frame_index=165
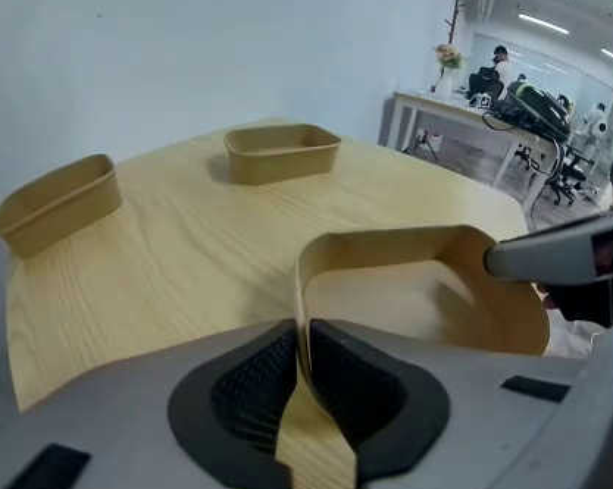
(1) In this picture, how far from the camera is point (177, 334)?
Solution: 142 mm
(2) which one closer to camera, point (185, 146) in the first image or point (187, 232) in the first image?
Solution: Point (187, 232) in the first image
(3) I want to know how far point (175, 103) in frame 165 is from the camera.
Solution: 324 mm
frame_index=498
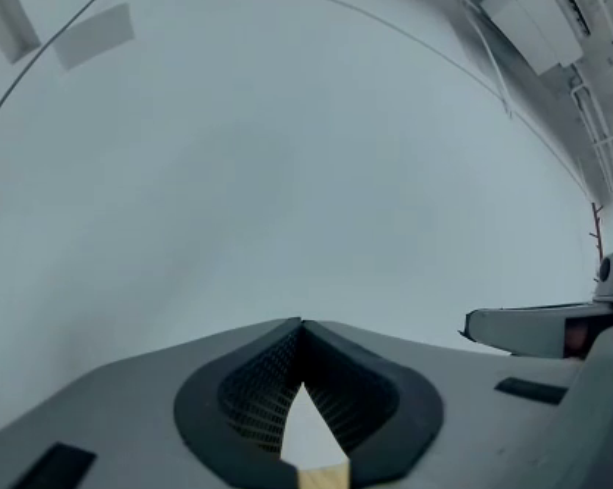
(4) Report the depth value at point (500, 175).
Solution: 689 mm
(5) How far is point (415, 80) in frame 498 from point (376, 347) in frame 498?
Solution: 858 mm
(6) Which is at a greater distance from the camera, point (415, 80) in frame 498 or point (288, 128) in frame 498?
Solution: Point (415, 80) in frame 498
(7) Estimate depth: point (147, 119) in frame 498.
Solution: 329 mm
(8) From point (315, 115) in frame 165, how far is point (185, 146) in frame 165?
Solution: 472 mm
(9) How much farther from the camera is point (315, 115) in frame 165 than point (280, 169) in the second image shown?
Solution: 254 mm
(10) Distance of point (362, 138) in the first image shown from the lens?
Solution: 1036 mm
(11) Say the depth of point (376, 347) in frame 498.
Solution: 85 mm
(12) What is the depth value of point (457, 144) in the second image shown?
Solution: 610 mm
